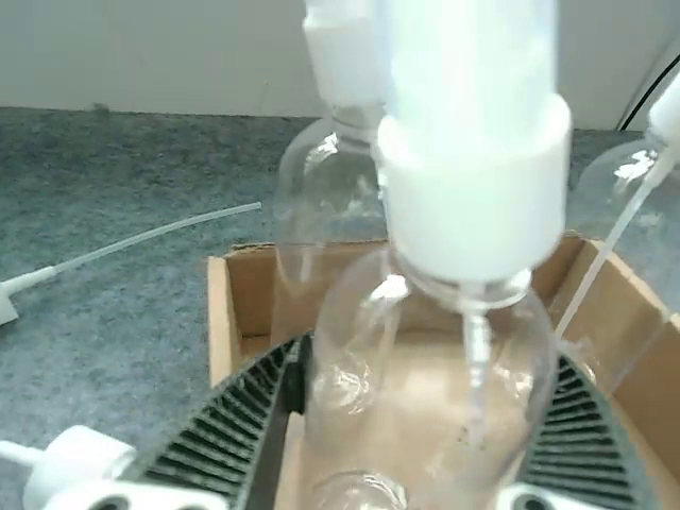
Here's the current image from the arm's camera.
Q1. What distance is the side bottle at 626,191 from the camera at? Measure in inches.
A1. Around 5.3 in.

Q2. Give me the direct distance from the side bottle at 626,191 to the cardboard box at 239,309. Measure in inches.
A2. Around 5.2 in.

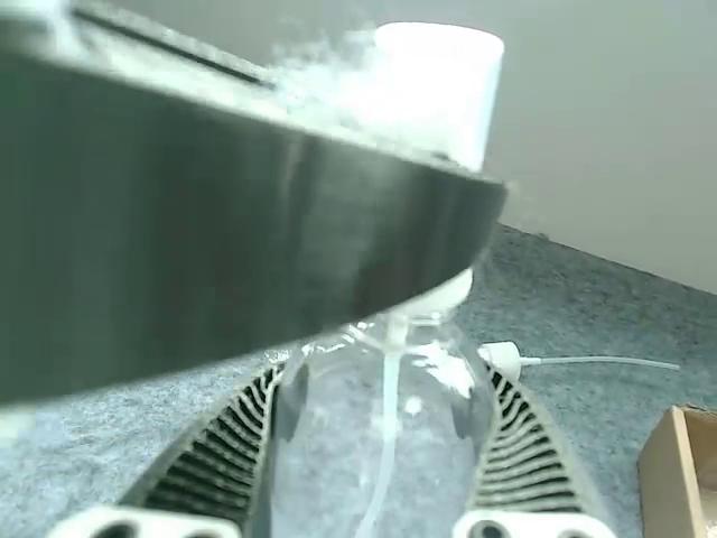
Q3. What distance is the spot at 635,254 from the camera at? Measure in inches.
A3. Around 17.0 in.

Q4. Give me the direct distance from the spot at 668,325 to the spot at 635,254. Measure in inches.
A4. Around 3.1 in.

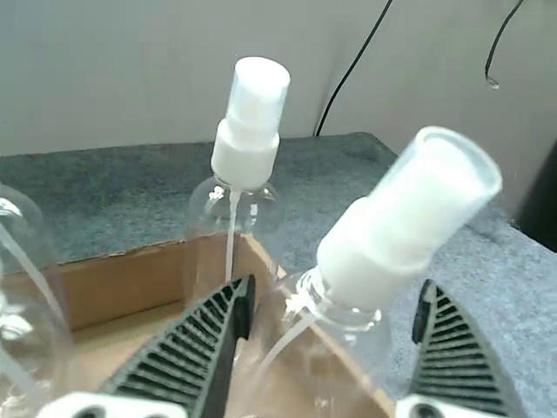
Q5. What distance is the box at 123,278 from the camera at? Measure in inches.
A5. Around 7.9 in.

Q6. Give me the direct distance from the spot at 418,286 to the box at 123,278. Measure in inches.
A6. Around 7.5 in.

